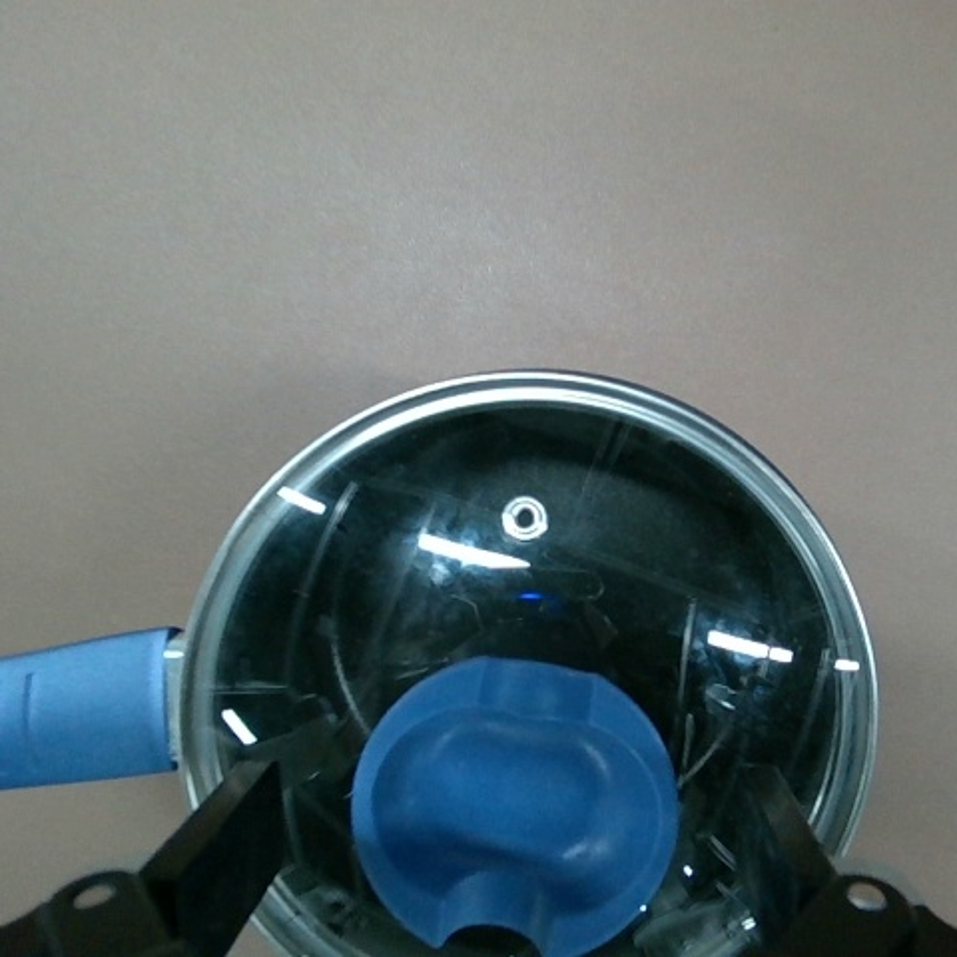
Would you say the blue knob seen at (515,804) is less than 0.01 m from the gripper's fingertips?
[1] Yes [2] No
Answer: [2]
